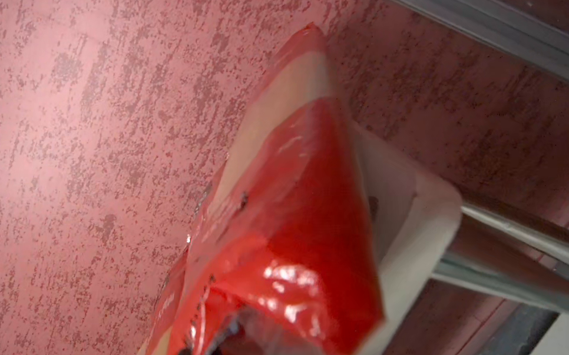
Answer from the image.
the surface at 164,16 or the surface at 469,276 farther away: the surface at 164,16
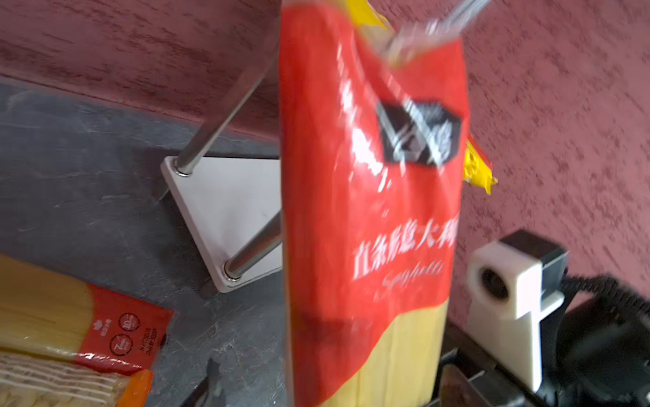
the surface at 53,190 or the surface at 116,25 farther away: the surface at 116,25
